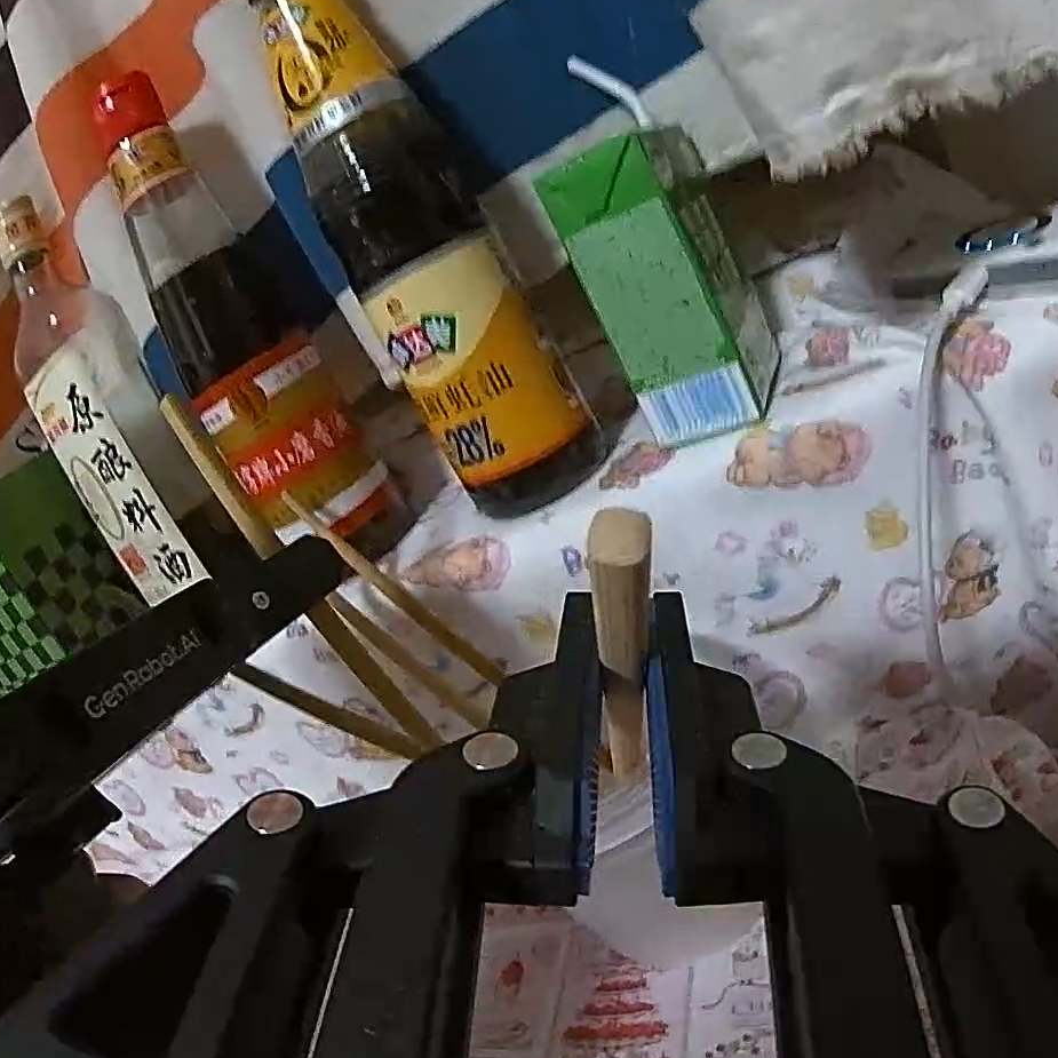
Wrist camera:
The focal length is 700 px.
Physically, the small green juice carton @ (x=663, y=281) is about 10.8 centimeters in length.
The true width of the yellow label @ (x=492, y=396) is 5.2 centimeters.
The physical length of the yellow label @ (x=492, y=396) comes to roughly 8.2 centimeters.
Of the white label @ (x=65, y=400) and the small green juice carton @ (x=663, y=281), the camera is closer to the small green juice carton.
